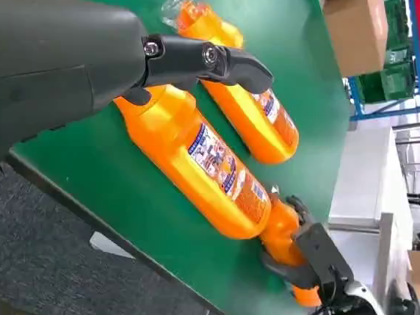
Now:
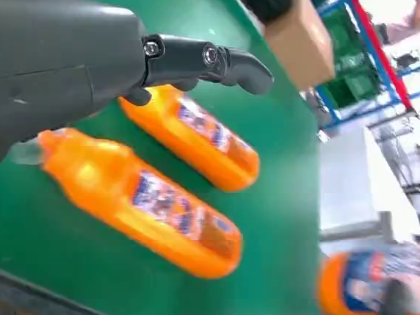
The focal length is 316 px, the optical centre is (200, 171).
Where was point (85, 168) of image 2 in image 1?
[154, 109]
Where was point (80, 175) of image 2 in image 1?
[147, 115]
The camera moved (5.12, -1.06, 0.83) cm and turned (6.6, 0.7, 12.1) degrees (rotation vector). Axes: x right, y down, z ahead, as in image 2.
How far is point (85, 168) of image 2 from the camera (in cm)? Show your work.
In image 1: (154, 109)
Lens distortion: small
Corrected for the turn = (154, 109) rotated by (-6.6, -0.7, -12.1) degrees = (143, 157)
Shift in x = 143 − 85 = 58 px
Pixels from centre = 143 − 200 = -57 px
Depth = (focal length × move right − pixels from centre × move ahead) / shift = (316 × 5.12 − (-57) × 0.83) / 58 = (1617.92 − (-47.31)) / 58 = 1665.23 / 58 = 28.7 cm
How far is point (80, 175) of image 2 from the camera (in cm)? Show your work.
In image 1: (147, 115)
Lens distortion: small
Corrected for the turn = (147, 115) rotated by (-6.6, -0.7, -12.1) degrees = (137, 164)
Shift in x = 137 − 80 = 57 px
Pixels from centre = 137 − 200 = -63 px
Depth = (focal length × move right − pixels from centre × move ahead) / shift = (316 × 5.12 − (-63) × 0.83) / 57 = (1617.92 − (-52.29)) / 57 = 1670.21 / 57 = 29.3 cm
